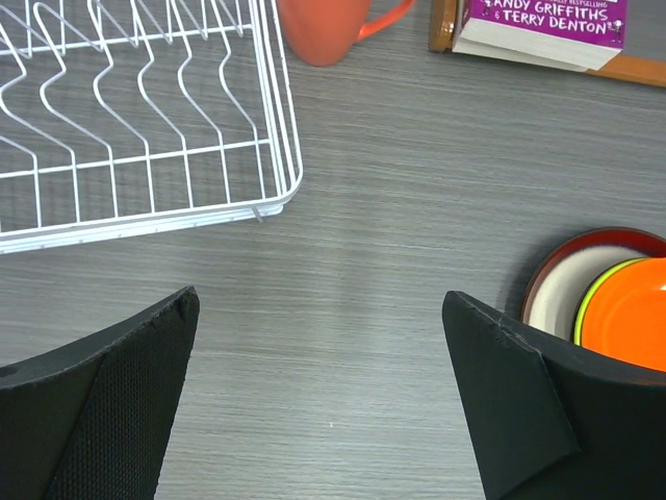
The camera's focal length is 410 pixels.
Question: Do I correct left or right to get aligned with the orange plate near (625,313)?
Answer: right

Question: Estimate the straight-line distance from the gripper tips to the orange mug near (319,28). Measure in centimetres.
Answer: 26.1 cm

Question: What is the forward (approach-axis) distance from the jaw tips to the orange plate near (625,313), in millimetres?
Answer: 94 mm

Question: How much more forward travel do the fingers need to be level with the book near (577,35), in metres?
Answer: 0.261 m

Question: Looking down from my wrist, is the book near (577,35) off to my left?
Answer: no

